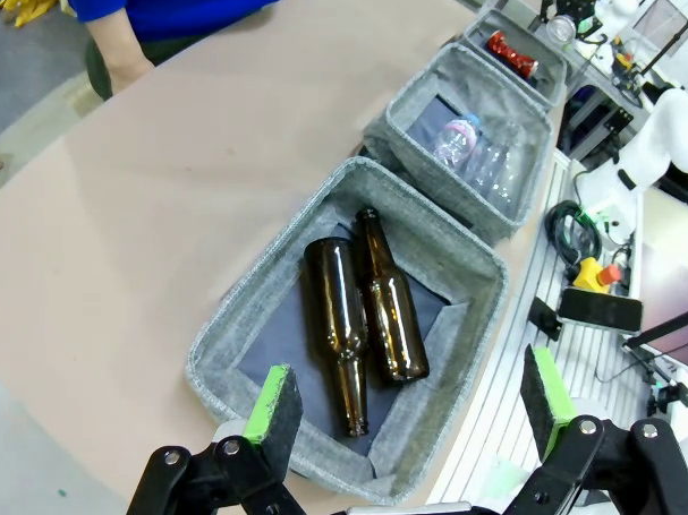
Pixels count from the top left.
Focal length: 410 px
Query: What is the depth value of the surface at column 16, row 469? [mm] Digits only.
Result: 264
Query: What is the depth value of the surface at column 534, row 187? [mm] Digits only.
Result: 515
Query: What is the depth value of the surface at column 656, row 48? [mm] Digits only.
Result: 1621
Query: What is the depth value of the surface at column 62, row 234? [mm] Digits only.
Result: 372
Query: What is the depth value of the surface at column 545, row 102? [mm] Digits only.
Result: 643
